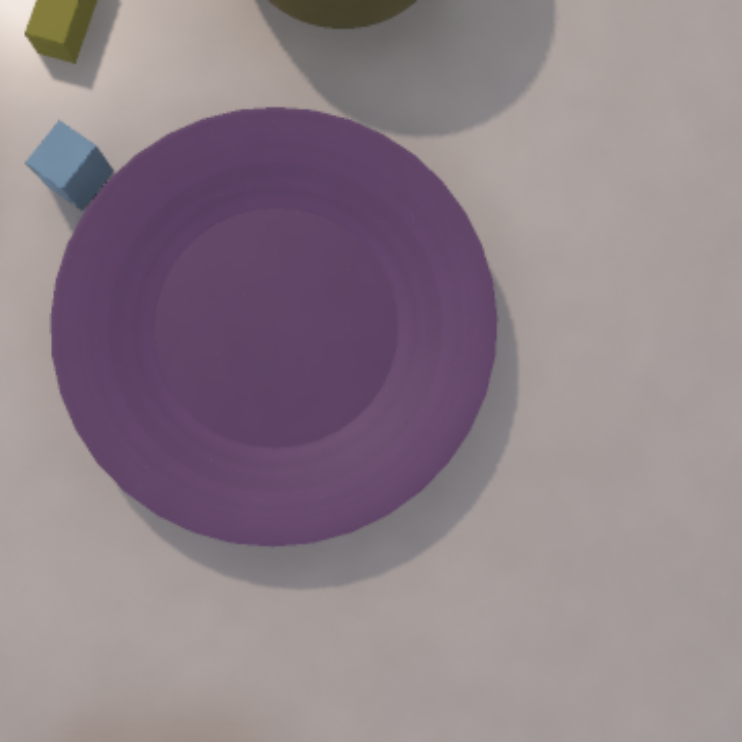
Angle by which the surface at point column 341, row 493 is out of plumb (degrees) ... 65
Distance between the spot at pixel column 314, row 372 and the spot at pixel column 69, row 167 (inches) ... 6.3
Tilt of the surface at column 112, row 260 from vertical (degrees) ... 65
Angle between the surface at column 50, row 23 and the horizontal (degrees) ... 0
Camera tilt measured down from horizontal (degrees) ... 82
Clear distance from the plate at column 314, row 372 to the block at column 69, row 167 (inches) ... 0.4
